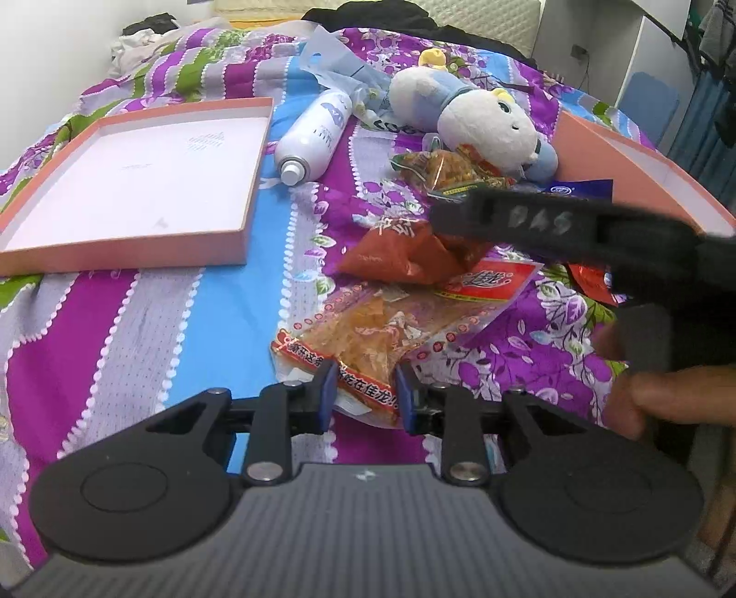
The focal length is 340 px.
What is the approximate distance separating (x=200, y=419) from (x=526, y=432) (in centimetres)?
8.1

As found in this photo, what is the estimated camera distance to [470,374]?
20.6 centimetres

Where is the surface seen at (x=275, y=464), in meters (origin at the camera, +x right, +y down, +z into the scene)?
(-0.019, 0.036, 0.062)

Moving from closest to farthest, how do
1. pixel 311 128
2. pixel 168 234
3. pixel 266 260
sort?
pixel 168 234, pixel 266 260, pixel 311 128

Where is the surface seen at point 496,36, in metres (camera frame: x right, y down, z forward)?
(0.745, -1.457, 1.482)

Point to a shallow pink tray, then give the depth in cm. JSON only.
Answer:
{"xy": [129, 248], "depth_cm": 21.1}

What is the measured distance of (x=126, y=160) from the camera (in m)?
0.347

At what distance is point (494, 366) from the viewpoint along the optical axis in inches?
8.59

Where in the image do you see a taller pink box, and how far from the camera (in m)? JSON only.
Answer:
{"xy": [644, 161], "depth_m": 0.433}

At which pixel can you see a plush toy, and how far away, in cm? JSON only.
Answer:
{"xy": [483, 124], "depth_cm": 36.6}

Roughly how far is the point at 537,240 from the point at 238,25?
1.868 meters

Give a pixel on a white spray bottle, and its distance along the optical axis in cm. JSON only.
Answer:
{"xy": [313, 138], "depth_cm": 32.5}

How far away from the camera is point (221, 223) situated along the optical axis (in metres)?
0.274

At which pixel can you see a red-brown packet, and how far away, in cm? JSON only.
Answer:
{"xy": [405, 257], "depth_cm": 19.2}

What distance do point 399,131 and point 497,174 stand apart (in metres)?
0.171

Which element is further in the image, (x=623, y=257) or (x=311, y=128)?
(x=311, y=128)

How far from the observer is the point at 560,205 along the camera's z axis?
102 millimetres

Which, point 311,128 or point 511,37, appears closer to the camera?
point 311,128

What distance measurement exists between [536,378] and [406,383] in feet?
0.460

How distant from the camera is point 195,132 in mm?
410

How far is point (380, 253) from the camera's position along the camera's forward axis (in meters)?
0.196

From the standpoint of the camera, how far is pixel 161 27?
115.9cm
